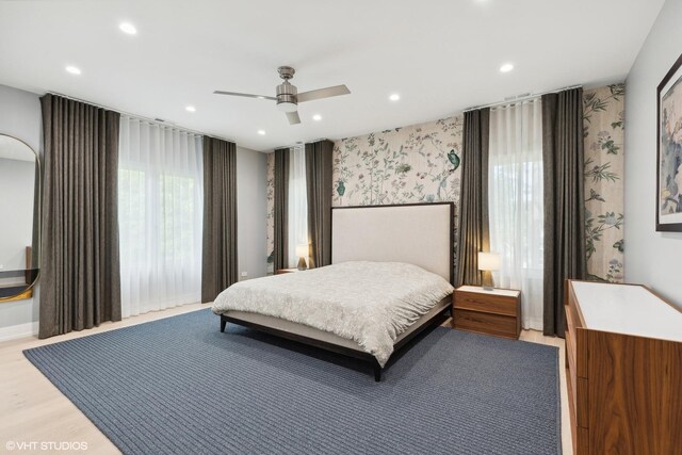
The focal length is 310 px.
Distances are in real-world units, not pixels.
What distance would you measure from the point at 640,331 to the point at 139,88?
178 inches

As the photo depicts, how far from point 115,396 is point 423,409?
7.17 ft

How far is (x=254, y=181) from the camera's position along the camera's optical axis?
6.12 metres

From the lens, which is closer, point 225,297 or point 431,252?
point 225,297

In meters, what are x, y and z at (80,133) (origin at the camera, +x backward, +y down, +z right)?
(-3.72, -1.13, -3.15)

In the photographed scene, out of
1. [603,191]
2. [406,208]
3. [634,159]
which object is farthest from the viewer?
[406,208]

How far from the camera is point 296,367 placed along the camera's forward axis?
8.89 feet

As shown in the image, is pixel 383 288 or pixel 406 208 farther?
pixel 406 208

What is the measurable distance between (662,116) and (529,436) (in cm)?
220

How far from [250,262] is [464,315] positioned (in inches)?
159

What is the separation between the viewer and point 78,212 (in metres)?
3.69

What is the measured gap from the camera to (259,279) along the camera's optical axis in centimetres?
364

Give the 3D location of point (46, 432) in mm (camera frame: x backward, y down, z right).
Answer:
(-1859, 1234, -1777)

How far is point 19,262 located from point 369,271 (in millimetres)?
3983

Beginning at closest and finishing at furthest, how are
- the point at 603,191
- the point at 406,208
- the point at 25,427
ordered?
the point at 25,427
the point at 603,191
the point at 406,208

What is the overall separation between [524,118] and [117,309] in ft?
18.6

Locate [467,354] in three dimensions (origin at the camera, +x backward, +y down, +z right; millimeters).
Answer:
(-2945, 1212, 1206)

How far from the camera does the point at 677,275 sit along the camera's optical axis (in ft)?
6.06

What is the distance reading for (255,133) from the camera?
5047 millimetres

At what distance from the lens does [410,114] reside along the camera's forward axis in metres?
4.17

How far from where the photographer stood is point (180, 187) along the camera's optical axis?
16.0 feet

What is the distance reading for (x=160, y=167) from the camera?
4.62 meters
